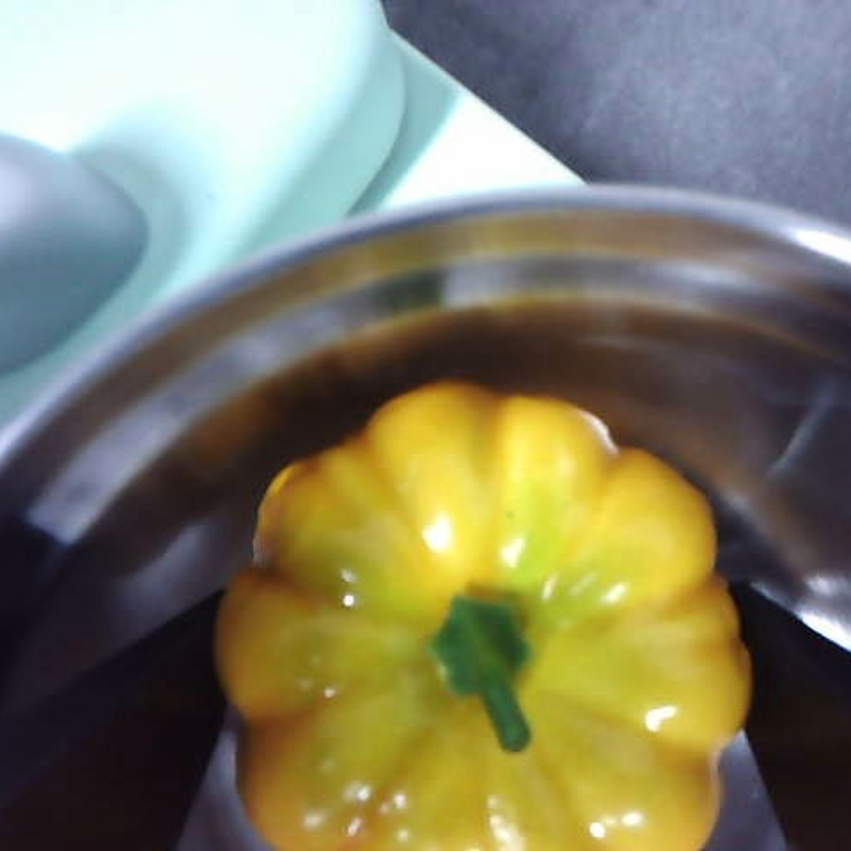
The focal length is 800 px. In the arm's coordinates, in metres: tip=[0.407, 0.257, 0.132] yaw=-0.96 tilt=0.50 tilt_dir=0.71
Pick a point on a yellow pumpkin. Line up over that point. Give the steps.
Yellow pumpkin: pixel (483, 534)
Spot straight below the gripper: (485, 614)
Gap right in the image ≈ 0.001 m
Gap up in the image ≈ 0.012 m
Image right, in the arm's axes = (cos(yaw), sin(yaw)) = (cos(-0.96), sin(-0.96)) = (0.574, -0.819)
Image up, in the arm's axes = (-sin(yaw), cos(yaw)) = (0.819, 0.574)
Move = gap right × image right + gap up × image up = 0.001 × (0.574, -0.819) + 0.012 × (0.819, 0.574) = (0.010, 0.006) m
Goal = tip + move = (0.407, 0.257) + (0.010, 0.006) = (0.417, 0.263) m
Length of the move = √(0.010² + 0.006²) = 0.012 m
Already lined up (within 0.02 m)? 0.012 < 0.02, so yes
